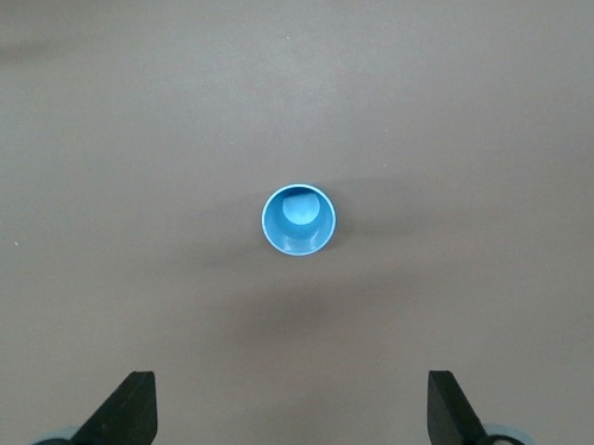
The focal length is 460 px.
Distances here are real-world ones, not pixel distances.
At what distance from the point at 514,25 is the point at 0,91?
2.059 feet

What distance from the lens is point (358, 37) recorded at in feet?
1.783

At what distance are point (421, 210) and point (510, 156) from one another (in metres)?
0.130

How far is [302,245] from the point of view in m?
0.553

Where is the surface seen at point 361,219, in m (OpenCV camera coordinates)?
(0.083, -0.004, 0.591)

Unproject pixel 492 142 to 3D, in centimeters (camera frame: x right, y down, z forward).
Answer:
(24.6, -10.1, 56.3)

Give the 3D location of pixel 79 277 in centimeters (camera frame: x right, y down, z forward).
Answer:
(-28.3, 7.2, 61.7)

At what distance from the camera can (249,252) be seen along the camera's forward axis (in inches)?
23.81

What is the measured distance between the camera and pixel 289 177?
1.913 ft

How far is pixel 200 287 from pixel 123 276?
0.101 m

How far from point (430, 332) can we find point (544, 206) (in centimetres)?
22.4

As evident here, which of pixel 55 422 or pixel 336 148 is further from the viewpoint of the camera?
pixel 55 422

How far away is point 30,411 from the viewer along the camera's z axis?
0.660m

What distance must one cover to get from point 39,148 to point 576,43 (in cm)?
67.4

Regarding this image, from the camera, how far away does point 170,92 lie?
564 mm

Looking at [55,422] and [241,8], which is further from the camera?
[55,422]

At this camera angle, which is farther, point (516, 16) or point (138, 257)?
point (138, 257)

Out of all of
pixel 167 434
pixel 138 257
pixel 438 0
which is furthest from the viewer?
pixel 167 434

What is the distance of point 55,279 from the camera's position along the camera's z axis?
2.029ft

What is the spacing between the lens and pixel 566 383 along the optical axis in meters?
0.629

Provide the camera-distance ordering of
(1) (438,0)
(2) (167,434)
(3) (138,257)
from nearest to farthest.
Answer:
(1) (438,0), (3) (138,257), (2) (167,434)

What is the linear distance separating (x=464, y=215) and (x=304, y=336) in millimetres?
265

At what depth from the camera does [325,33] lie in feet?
1.784
